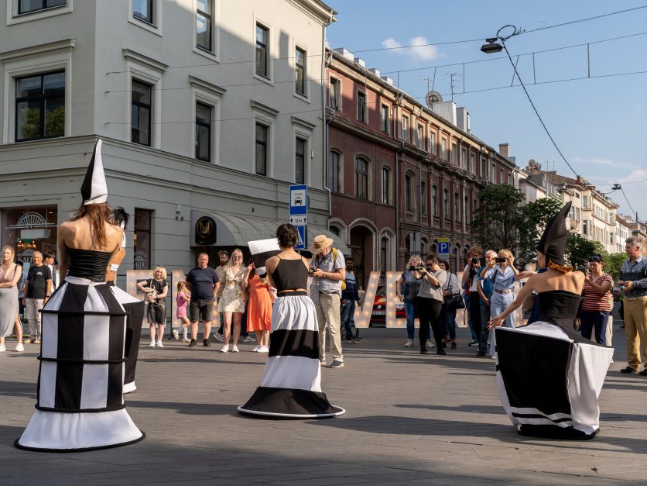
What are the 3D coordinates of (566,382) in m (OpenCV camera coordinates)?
(1.93, 1.11, 6.07)

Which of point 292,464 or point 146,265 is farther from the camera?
point 146,265

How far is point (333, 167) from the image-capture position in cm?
3497

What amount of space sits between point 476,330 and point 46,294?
876 centimetres

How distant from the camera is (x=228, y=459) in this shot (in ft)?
17.6

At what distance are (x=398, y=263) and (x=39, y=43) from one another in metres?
22.5

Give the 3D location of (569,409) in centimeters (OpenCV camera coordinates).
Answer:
(197, 134, 612)

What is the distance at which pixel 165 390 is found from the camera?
913cm

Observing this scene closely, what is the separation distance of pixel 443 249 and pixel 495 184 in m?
33.8

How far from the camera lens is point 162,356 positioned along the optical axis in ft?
45.0

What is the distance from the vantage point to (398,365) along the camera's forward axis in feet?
40.8

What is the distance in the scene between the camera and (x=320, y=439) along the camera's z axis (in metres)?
6.14

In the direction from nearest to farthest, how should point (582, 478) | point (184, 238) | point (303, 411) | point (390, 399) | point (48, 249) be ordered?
point (582, 478) → point (303, 411) → point (390, 399) → point (48, 249) → point (184, 238)

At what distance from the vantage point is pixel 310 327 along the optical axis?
7.62 metres

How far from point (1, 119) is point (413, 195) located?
24566mm

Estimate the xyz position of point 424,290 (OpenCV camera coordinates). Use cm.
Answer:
(190, 89, 1440)

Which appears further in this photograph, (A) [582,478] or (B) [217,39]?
(B) [217,39]

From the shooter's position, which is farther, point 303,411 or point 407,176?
point 407,176

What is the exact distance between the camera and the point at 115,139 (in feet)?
72.0

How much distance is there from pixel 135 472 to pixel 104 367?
1.08 metres

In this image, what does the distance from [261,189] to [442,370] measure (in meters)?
18.3

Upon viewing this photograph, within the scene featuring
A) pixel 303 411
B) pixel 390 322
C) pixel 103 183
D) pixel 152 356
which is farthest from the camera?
pixel 390 322

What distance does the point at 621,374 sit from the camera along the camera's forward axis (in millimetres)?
11259
